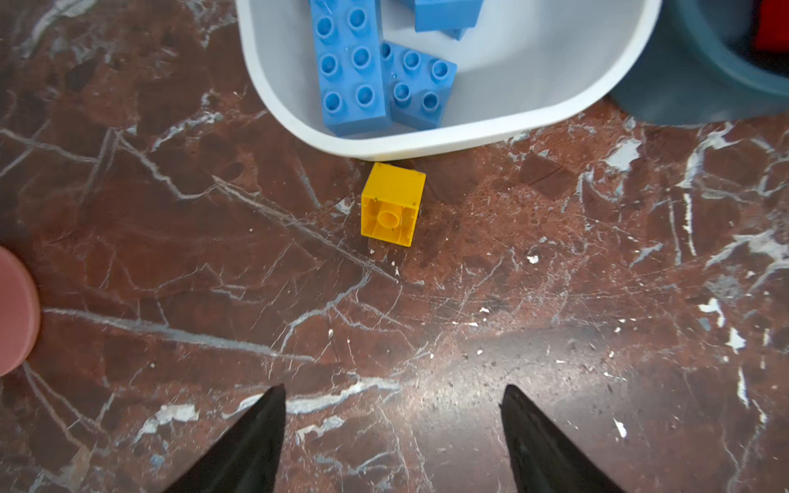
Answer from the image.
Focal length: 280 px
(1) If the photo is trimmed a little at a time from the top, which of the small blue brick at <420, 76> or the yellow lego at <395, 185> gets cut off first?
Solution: the small blue brick
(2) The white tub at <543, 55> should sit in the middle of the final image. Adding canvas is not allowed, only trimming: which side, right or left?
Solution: left
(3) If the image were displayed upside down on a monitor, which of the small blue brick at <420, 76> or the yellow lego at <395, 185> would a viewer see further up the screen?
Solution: the yellow lego
